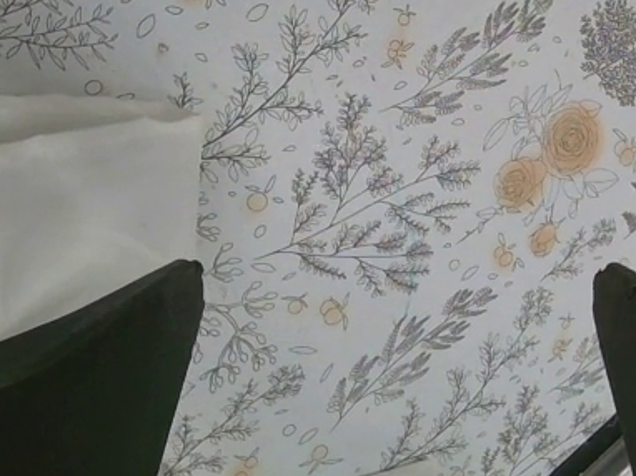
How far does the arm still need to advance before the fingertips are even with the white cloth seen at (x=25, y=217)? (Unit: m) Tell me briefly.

Around 0.055m forward.

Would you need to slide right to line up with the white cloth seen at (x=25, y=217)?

No.

